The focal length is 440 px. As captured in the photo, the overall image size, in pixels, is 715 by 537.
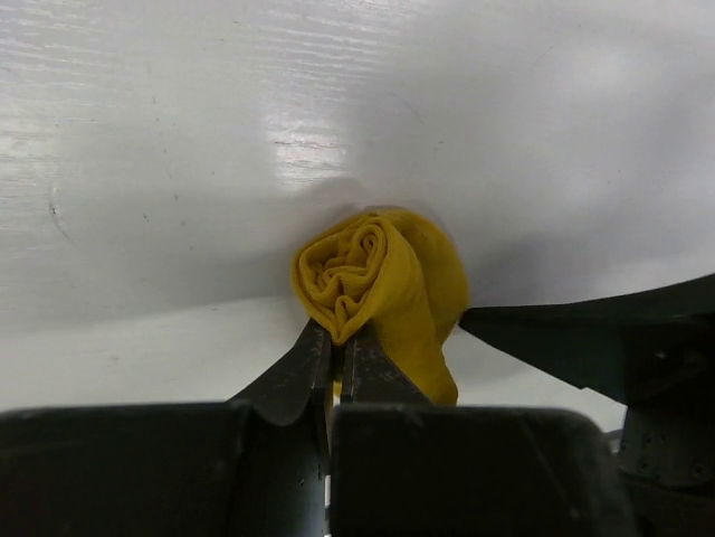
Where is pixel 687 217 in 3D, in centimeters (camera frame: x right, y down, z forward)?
(16.8, -2.9, 22.3)

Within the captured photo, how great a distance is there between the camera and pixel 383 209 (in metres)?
0.15

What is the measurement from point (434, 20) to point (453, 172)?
5.0 centimetres

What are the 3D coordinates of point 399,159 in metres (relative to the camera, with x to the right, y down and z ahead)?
(0.013, -0.038, 0.145)

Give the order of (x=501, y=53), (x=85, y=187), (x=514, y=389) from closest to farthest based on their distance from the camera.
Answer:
(x=85, y=187) < (x=501, y=53) < (x=514, y=389)

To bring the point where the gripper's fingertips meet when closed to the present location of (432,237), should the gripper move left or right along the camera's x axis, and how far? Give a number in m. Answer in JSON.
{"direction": "right", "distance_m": 0.032}

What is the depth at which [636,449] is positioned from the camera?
159 mm

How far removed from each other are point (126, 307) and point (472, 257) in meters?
0.13

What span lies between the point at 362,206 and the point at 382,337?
0.04m

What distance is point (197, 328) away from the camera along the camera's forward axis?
0.509ft

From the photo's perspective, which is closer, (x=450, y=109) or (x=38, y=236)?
(x=38, y=236)

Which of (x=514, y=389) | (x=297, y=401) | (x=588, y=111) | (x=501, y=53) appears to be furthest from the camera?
(x=514, y=389)

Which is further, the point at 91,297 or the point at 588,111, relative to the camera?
the point at 588,111

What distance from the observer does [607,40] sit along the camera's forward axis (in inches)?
5.81

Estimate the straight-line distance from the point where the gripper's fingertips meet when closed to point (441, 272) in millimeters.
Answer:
46

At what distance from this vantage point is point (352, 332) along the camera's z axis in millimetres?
121

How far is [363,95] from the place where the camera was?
0.13 m

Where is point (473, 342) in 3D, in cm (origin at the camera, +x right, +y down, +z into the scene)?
(5.6, 3.4, 21.7)

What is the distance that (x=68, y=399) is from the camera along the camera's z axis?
15.3cm

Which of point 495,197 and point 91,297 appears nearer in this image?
point 91,297

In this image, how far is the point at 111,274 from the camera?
0.435 ft

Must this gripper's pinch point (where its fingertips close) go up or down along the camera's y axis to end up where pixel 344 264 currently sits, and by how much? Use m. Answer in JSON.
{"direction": "up", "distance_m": 0.020}

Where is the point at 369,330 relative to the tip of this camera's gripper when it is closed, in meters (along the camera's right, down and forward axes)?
(0.008, 0.000, -0.026)

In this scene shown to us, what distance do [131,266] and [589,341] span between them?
0.530 ft

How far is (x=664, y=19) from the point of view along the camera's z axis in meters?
0.15

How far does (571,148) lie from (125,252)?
16.3 centimetres

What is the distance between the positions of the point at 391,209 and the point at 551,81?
70 millimetres
